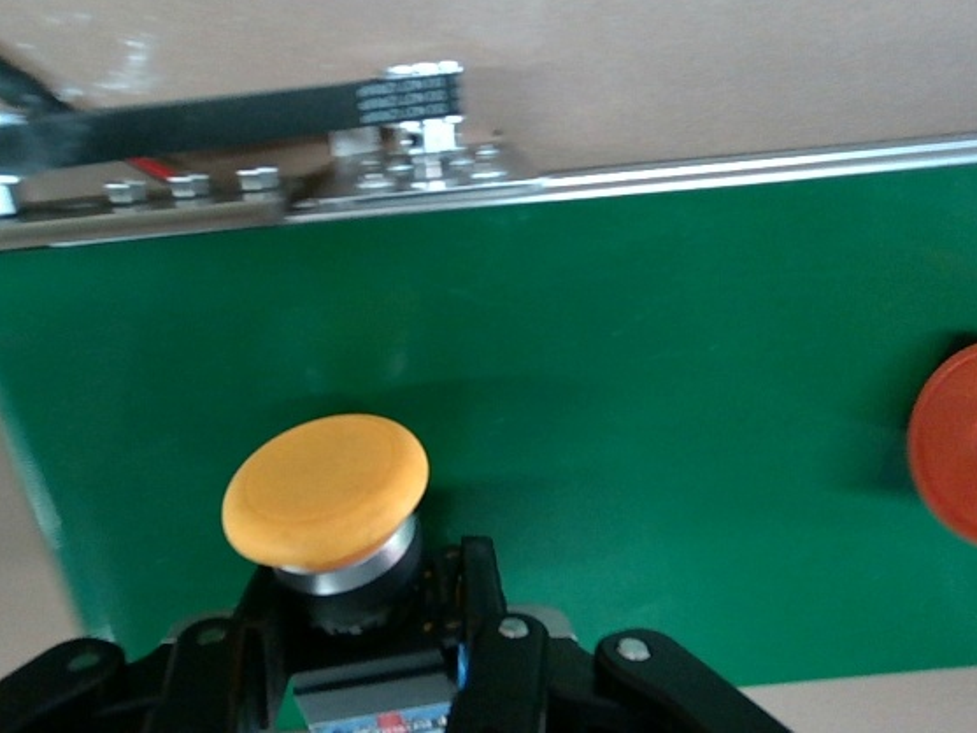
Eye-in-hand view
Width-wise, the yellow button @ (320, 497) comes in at 4 cm.
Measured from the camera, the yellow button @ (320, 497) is 12 cm away.
